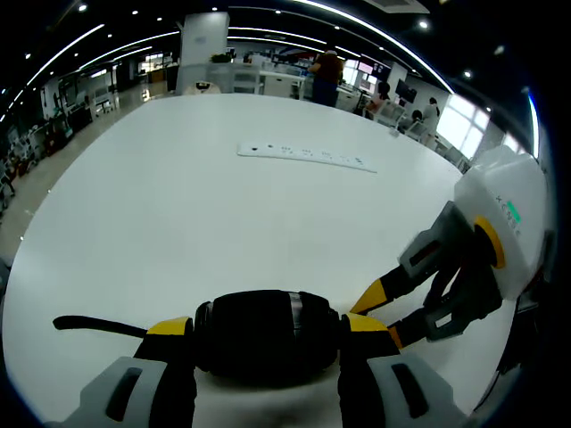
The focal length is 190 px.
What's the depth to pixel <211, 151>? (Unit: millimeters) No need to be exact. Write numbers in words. Three hundred one millimetres.
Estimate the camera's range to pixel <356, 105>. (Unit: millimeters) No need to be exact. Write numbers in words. Two thousand four hundred five millimetres.
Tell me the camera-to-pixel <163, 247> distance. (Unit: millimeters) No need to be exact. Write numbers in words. One hundred sixty-nine millimetres.
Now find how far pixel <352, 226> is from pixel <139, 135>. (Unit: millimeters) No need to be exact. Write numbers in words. Four hundred eighty-six millimetres.
